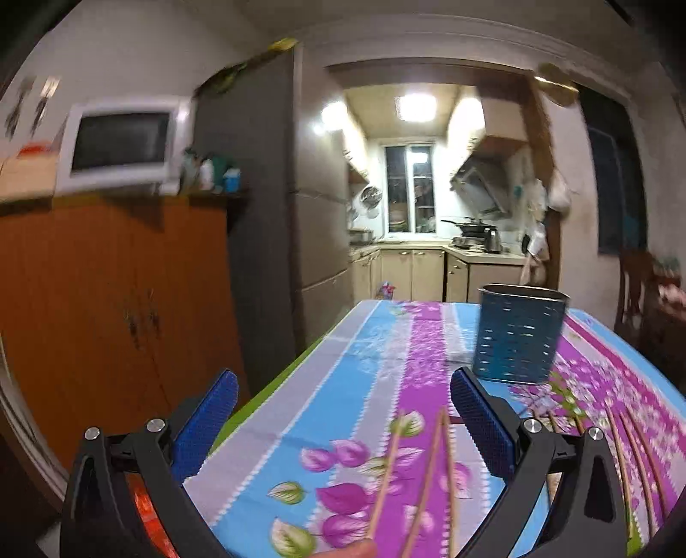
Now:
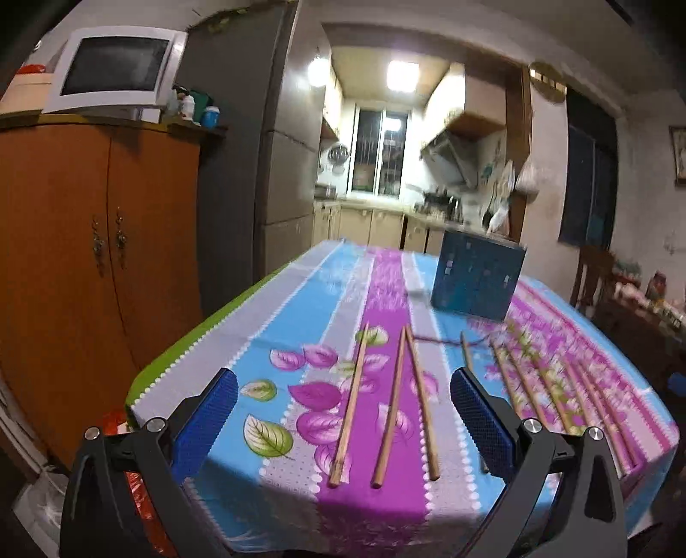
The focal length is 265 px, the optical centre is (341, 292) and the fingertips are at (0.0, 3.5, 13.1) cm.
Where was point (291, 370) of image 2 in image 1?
[320, 470]
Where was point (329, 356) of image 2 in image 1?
[360, 453]
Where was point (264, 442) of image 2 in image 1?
[288, 545]
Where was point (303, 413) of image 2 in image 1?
[329, 517]
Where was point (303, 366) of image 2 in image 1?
[333, 466]
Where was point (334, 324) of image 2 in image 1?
[367, 412]
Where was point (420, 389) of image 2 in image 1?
[450, 485]
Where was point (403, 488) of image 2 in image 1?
out of view
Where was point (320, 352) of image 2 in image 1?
[350, 448]
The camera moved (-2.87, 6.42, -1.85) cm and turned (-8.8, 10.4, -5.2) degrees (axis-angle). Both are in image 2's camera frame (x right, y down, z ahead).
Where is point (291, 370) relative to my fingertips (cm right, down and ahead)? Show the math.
In image 1: (320, 470)
Lens distortion: too large to triangulate
Estimated depth: about 26.6 cm
Right of the camera: about -5.3 cm
Down from the camera: about 8.2 cm
From the fingertips = (right, down, depth) - fingertips = (-5.3, 8.2, 26.6) - (0.0, 3.5, 13.1) = (-5.3, 4.7, 13.5) cm
If I closed now, would that point be between the fingertips? no
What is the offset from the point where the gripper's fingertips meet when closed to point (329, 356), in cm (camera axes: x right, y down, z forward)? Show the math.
In image 1: (360, 453)
Lens distortion: too large to triangulate
Estimated depth: about 29.7 cm
Right of the camera: about -1.4 cm
Down from the camera: about 7.4 cm
From the fingertips = (right, down, depth) - fingertips = (-1.4, 7.4, 29.7) - (0.0, 3.5, 13.1) = (-1.4, 3.9, 16.6) cm
If I closed now, would that point be between the fingertips? no
